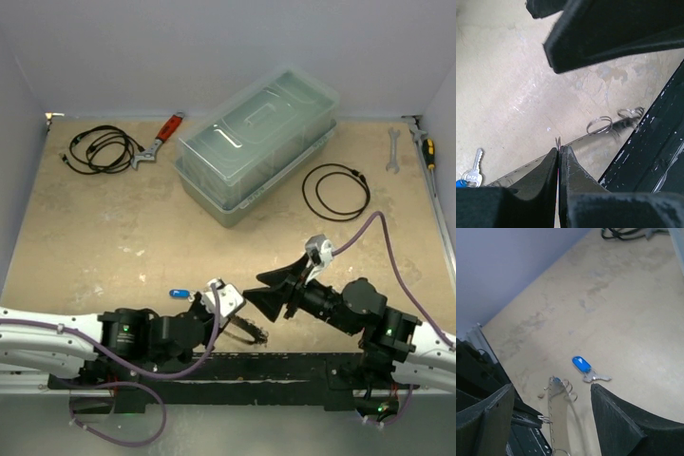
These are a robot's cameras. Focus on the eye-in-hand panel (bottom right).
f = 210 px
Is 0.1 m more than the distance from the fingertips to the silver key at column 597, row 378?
No

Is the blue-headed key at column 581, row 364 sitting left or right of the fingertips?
Right

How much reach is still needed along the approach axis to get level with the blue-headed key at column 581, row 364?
6.5 in

